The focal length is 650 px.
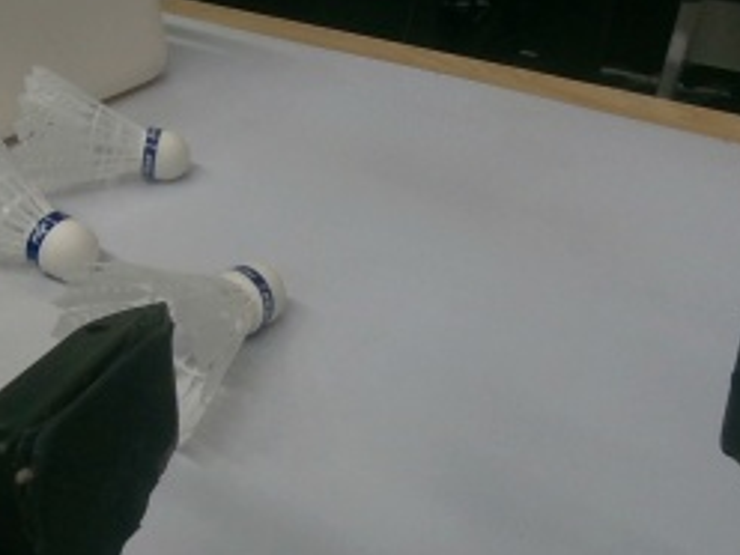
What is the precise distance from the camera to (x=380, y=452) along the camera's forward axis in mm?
213

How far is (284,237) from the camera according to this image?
0.31 m

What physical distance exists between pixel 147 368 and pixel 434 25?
1.71 metres

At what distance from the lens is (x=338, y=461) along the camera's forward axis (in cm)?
21.1

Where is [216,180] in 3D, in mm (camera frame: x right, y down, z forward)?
(-83, -53, 357)

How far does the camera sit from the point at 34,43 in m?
0.37

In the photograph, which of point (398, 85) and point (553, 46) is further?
point (553, 46)

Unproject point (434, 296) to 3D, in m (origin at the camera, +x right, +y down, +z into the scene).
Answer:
(0.028, 0.008, 0.277)

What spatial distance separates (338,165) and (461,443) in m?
0.20

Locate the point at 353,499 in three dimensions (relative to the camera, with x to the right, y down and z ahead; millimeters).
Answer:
(-5, 69, 199)

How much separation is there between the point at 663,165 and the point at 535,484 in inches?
9.43

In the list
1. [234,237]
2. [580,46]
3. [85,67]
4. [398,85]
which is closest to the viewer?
[234,237]

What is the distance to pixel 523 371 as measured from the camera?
0.796ft

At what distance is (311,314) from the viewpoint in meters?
0.27

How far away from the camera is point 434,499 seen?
7.83 inches

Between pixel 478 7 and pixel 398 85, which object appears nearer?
pixel 398 85

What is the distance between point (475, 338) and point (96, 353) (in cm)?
19.6

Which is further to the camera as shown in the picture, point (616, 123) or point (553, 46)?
point (553, 46)

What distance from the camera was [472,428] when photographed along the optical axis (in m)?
0.22

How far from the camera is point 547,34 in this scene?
6.616ft

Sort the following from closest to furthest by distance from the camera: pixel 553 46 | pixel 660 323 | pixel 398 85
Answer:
pixel 660 323 → pixel 398 85 → pixel 553 46

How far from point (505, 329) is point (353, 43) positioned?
41.6 centimetres

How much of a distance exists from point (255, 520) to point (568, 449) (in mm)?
104
